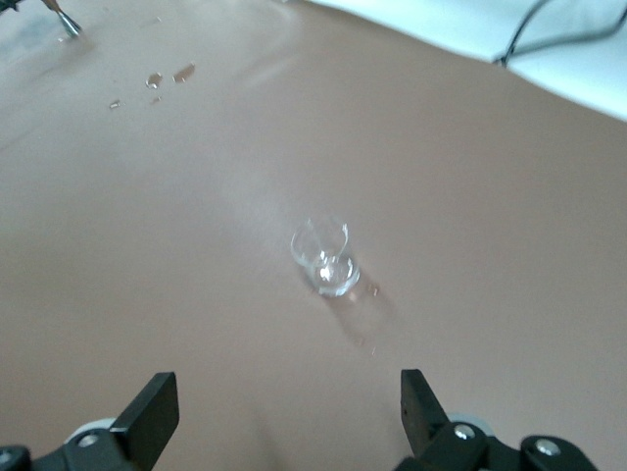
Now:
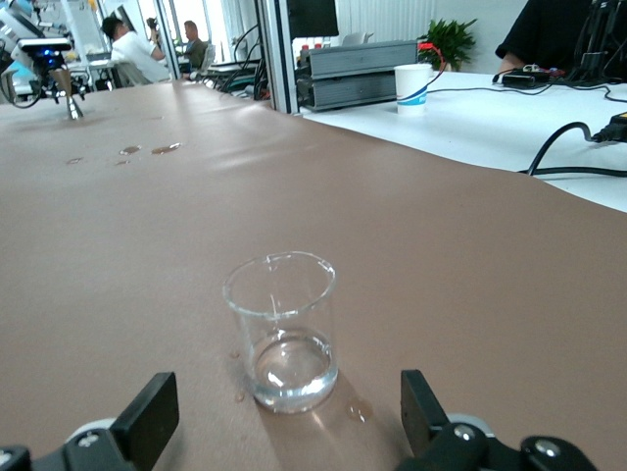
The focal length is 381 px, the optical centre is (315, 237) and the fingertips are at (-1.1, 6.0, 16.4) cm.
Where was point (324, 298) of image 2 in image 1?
[346, 247]
